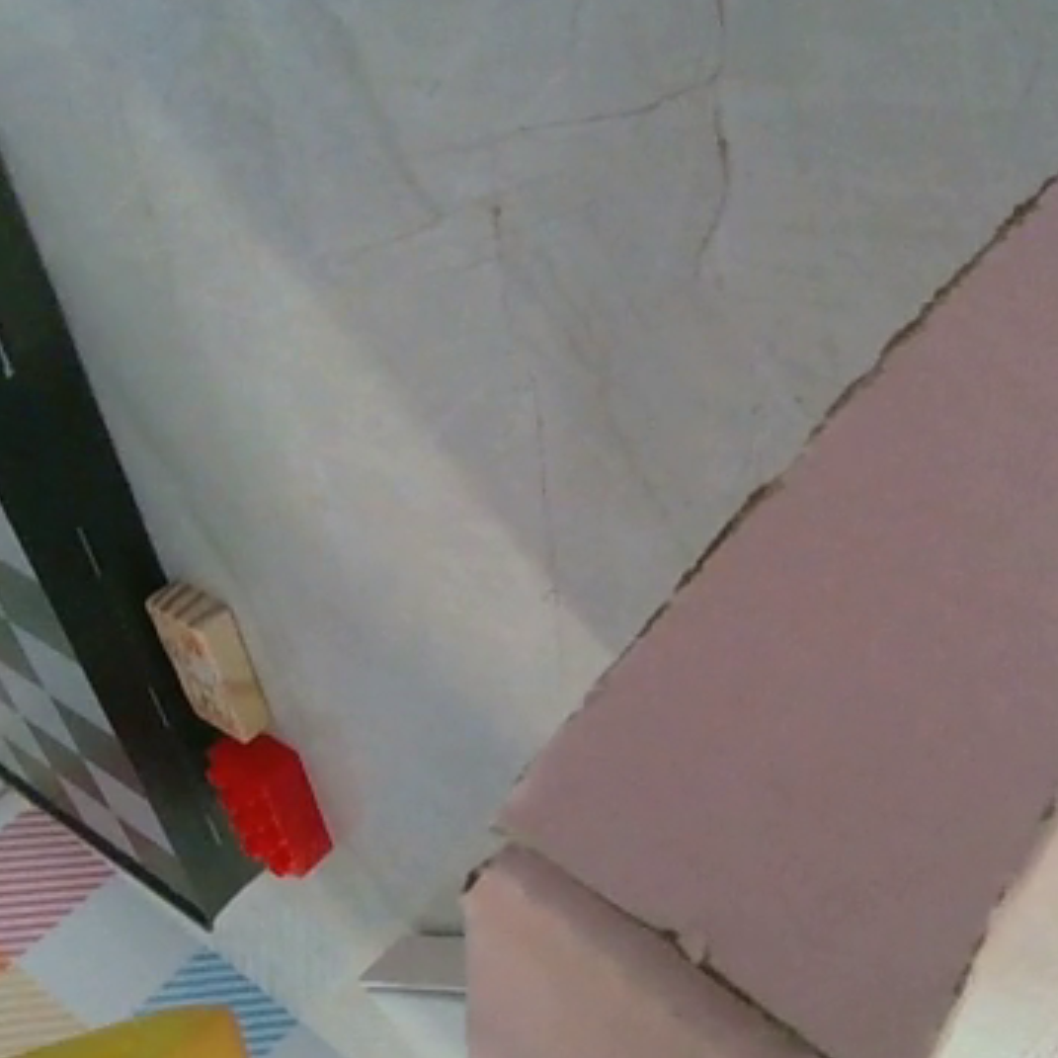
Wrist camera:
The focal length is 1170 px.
(1) Starting from the middle of the photo, should the arm slide left or right to avoid the pink paper box at [780, 825]?
Solution: Left
(2) For a person standing where the camera is and facing the same way, which hand, left or right, is nearer to the red block at [259, 780]?
Solution: Left
